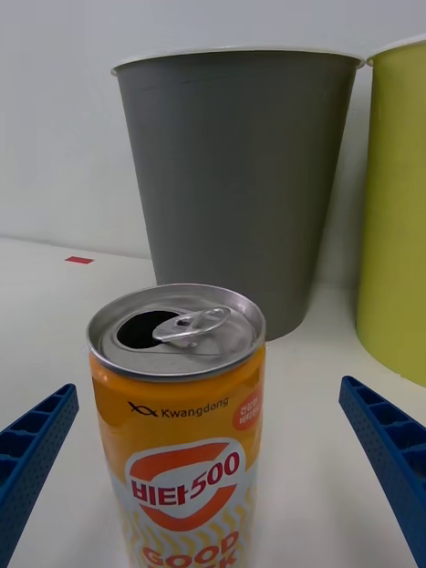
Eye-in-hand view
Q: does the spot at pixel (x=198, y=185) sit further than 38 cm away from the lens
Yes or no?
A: no
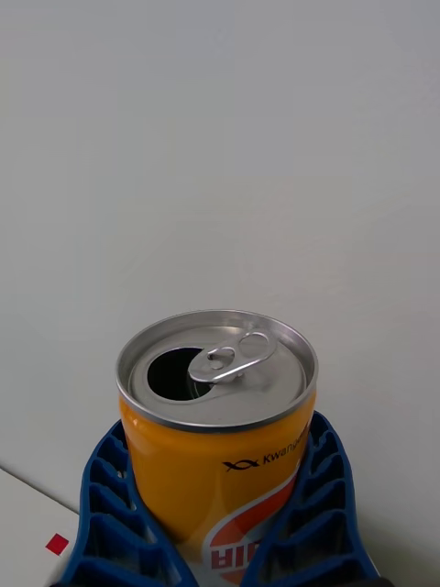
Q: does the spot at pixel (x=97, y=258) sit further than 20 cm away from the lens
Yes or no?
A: yes
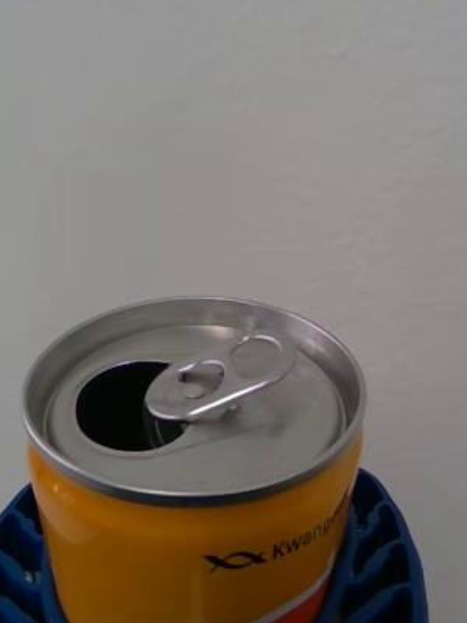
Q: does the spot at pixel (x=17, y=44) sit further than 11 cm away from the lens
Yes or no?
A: yes
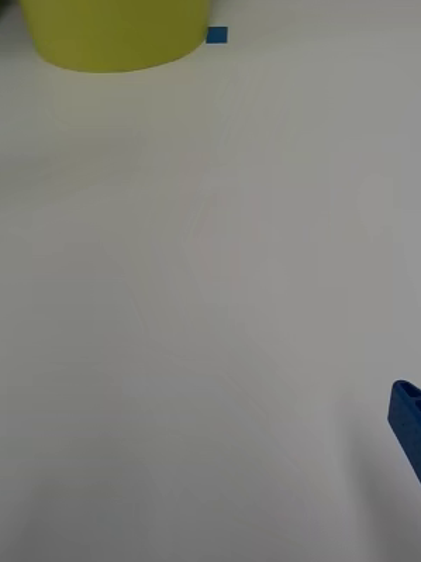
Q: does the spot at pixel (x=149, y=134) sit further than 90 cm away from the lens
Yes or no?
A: no
